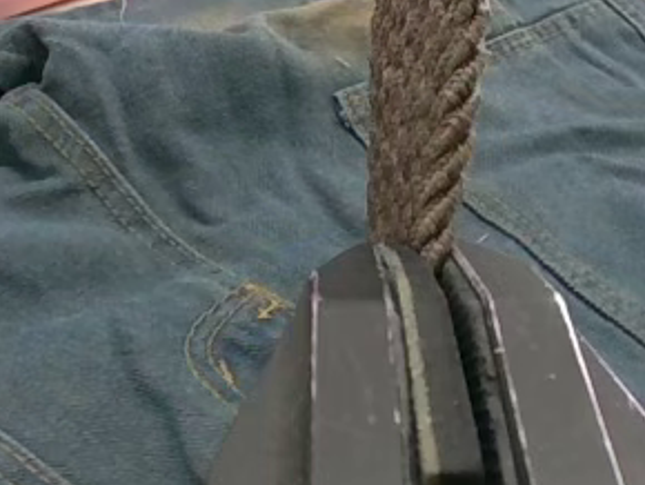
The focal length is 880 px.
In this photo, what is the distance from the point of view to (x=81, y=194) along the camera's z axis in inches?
12.06

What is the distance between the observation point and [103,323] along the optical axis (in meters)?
0.256

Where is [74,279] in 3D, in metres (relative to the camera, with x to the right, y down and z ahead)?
(-0.077, 0.012, 0.274)

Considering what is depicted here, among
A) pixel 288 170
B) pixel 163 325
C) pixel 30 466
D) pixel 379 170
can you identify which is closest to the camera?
pixel 379 170

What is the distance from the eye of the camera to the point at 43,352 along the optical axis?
0.245 metres

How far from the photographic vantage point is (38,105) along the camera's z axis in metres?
0.335

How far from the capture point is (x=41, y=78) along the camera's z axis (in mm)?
340

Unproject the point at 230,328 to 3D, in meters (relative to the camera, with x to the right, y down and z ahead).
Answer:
(-0.027, 0.025, 0.255)

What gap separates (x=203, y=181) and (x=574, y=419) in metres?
0.261

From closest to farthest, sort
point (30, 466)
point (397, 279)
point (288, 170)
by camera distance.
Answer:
1. point (397, 279)
2. point (30, 466)
3. point (288, 170)

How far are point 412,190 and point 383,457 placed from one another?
38mm

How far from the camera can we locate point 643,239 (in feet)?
0.943

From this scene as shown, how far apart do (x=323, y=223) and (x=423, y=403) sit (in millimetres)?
232

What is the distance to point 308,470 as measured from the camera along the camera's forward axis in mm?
60

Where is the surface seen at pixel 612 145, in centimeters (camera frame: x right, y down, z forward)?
(11.4, -3.8, 34.2)

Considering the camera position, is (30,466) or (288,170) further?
(288,170)

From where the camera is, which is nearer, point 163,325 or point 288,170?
point 163,325

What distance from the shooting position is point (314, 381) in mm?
65

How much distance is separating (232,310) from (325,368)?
7.79 inches

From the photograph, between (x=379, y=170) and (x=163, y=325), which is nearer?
(x=379, y=170)

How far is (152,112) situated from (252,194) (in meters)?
0.055

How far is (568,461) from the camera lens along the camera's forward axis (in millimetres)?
60
